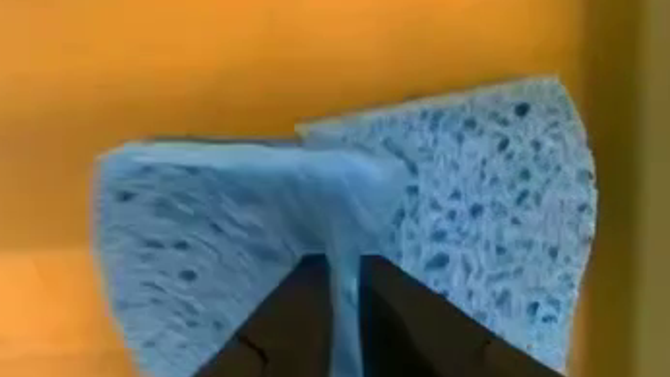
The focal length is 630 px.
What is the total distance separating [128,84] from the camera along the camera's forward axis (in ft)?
0.486

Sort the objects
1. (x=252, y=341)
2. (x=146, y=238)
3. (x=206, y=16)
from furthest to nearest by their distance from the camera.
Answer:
(x=206, y=16) > (x=146, y=238) > (x=252, y=341)

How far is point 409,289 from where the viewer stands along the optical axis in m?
0.090

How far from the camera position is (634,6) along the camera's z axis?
162 mm

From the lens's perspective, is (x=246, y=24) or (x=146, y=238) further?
(x=246, y=24)

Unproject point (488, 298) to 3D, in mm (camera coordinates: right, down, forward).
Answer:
(35, 25, 148)

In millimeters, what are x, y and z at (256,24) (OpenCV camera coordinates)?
(-19, -40, 151)

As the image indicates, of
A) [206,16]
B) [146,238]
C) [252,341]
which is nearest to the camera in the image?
[252,341]

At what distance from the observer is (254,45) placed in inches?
5.99

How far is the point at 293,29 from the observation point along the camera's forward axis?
15.3cm

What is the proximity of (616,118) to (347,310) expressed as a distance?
95mm

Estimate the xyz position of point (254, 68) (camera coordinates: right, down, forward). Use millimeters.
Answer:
(-20, -30, 153)

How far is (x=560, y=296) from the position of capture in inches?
6.01

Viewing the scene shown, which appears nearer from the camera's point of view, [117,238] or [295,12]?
[117,238]

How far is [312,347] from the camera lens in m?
0.072

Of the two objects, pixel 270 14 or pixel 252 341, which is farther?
pixel 270 14

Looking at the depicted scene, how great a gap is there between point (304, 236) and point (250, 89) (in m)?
0.047

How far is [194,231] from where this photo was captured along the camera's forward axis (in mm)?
127

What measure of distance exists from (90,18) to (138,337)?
0.075 m

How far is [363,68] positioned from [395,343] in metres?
0.092

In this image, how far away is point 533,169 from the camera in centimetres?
14.8

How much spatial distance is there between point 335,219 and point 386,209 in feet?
0.045

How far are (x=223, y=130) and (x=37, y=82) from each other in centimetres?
4.6
